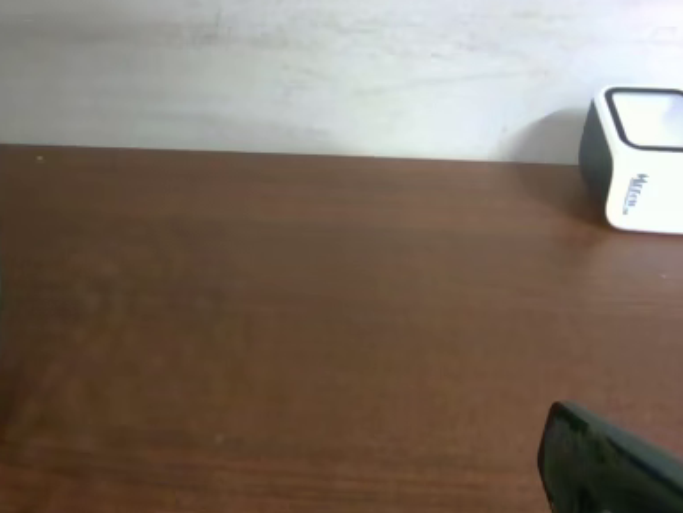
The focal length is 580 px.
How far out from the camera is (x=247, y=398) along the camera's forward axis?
32.9cm

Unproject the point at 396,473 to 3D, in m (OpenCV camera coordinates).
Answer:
(0.026, 0.107, 0.295)

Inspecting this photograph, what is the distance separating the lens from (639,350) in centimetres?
38.7

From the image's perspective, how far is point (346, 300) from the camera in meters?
0.413

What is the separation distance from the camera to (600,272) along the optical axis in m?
0.463

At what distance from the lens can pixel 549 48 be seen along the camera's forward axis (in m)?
0.572

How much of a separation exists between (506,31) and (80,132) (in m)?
0.469

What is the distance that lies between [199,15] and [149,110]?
0.398 ft

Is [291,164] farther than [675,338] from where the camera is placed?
Yes

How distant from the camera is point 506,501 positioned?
0.940ft

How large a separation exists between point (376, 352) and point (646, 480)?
0.294 meters

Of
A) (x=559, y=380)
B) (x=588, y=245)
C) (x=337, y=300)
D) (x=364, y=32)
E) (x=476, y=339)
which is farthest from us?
(x=364, y=32)

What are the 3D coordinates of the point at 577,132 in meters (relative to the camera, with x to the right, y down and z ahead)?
(0.236, -0.127, 0.615)

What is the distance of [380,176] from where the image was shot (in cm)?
59.0

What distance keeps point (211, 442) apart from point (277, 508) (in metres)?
0.051

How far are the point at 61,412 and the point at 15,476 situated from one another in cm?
4.3

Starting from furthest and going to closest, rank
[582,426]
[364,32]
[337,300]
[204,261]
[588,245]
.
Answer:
[364,32] > [588,245] > [204,261] > [337,300] > [582,426]

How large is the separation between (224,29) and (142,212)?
0.211m

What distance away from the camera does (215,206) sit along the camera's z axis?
52.3cm

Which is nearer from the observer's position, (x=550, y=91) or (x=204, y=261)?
(x=204, y=261)

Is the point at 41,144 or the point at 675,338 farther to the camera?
the point at 41,144

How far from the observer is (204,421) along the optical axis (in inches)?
12.25

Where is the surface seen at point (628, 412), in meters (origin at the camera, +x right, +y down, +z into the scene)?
(0.156, 0.085, 0.342)
